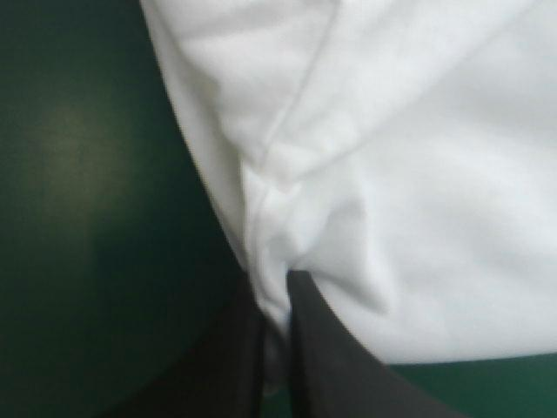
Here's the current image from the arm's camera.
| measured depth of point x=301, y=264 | 11 cm |
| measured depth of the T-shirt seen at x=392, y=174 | 11 cm |
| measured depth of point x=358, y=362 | 7 cm |
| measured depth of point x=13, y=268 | 12 cm |
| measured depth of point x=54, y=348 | 12 cm |
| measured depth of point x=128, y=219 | 11 cm |
